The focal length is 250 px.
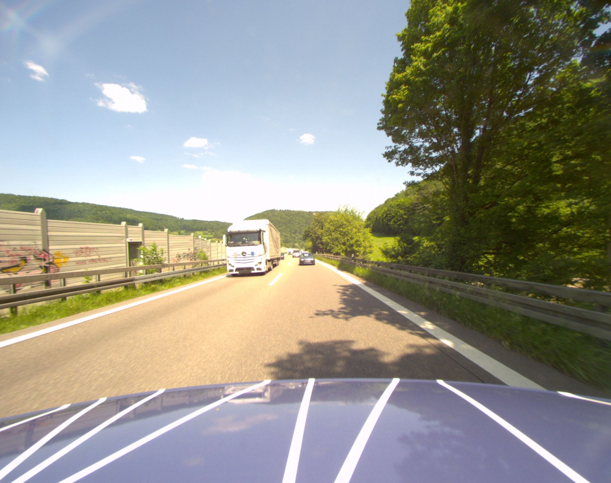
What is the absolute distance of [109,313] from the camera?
781 centimetres

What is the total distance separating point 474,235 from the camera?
1243cm

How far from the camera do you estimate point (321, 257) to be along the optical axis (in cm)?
4004

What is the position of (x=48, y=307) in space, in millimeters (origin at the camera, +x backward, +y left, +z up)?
(-7639, 7692, -1984)

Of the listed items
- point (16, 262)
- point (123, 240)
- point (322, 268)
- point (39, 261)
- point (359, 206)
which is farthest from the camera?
point (359, 206)

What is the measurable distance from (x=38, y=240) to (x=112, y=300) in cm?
316

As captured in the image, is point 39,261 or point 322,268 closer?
point 39,261

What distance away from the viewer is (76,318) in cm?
726

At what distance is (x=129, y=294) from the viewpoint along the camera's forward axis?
32.3ft

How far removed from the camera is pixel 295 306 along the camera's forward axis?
7474 mm

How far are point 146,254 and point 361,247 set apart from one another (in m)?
44.2

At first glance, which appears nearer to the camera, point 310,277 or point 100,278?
point 100,278

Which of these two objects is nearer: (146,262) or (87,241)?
(87,241)

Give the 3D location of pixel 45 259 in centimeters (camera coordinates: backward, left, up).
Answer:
(-907, 914, -67)

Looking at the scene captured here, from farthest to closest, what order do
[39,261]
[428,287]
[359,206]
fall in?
[359,206] > [39,261] > [428,287]

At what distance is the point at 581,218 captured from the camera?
1134 cm

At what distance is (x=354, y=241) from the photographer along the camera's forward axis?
52287mm

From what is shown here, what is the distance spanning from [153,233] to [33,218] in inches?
262

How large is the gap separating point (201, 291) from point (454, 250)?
524 inches

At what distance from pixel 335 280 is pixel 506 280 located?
24.4 ft

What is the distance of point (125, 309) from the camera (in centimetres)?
828

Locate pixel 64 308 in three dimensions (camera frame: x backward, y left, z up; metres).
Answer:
(-7.24, 6.86, -1.93)

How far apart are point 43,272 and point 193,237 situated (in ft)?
39.1
